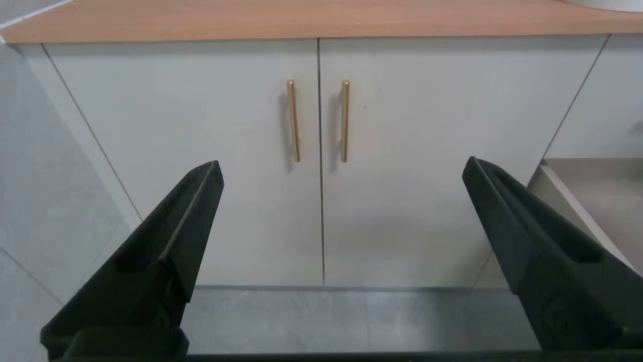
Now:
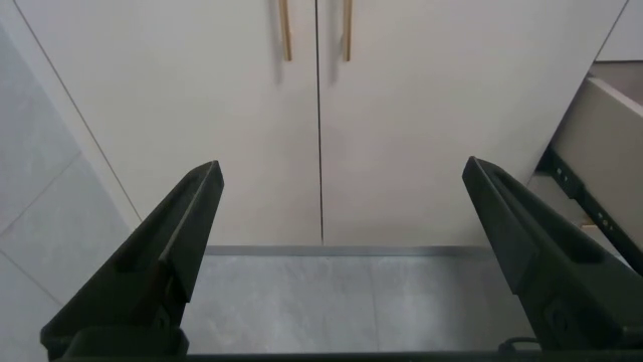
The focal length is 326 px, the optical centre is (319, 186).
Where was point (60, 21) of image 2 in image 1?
[114, 130]
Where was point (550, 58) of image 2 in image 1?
[510, 155]
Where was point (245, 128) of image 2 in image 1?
[260, 201]
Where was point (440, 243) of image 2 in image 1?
[426, 284]
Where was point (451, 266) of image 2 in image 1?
[437, 300]
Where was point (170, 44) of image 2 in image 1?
[201, 145]
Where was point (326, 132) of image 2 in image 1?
[327, 204]
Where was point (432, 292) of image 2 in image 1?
[419, 324]
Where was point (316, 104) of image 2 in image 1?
[319, 185]
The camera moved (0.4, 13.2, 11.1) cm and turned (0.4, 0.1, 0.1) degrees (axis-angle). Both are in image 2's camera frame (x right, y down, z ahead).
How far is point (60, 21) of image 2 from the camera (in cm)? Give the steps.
Match in image 1: (114, 130)
Lens distortion: small
Corrected for the turn = (114, 130) rotated by (-0.4, -0.1, -0.1) degrees = (113, 133)
Disparity in y = 133 - 21 = 112 px
Pixels from centre = 133 - 186 = -53 px
Depth = (focal length * move down - pixels from centre * move ahead) / disparity = (326 * 13.2 - (-53) * 11.1) / 112 = (4303.2 - (-588.3)) / 112 = 4891.5 / 112 = 43.7 cm
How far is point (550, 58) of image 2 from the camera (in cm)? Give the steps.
Match in image 1: (510, 155)
Lens distortion: small
Corrected for the turn = (510, 155) rotated by (-0.4, -0.1, -0.1) degrees = (509, 157)
Disparity in y = 157 - 58 = 99 px
Pixels from centre = 157 - 186 = -29 px
Depth = (focal length * move down - pixels from centre * move ahead) / disparity = (326 * 13.2 - (-29) * 11.1) / 99 = (4303.2 - (-321.9)) / 99 = 4625.1 / 99 = 46.7 cm
